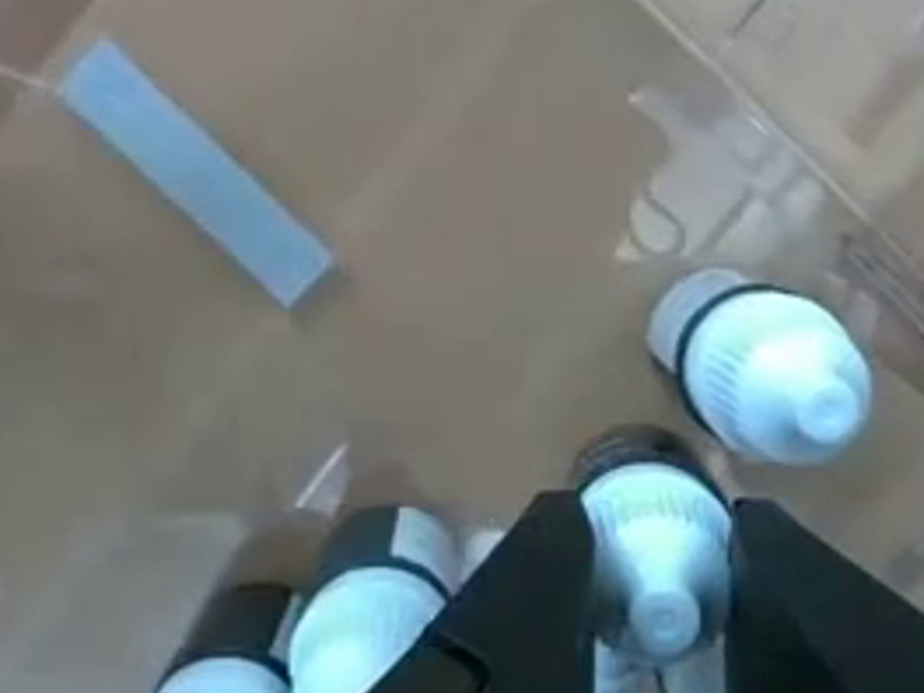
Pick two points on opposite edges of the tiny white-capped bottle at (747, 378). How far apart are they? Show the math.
Physical size ≈ 1.8 cm
Edges: (703, 423), (822, 304)
Size in pixels = sqrt((822 - 703)^2 + (423 - 304)^2) = 168 px
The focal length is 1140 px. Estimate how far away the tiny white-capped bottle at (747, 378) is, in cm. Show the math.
Distance = focal length * physical size / size in pixels = 1140 * 1.8 / 168 = 12.2 cm
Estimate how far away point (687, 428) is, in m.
0.159
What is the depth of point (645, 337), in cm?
15.8
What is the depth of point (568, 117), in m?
0.152
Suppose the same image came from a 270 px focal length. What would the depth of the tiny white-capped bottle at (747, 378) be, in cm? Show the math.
Distance = focal length * physical size / size in pixels = 270 * 1.8 / 168 = 2.9 cm
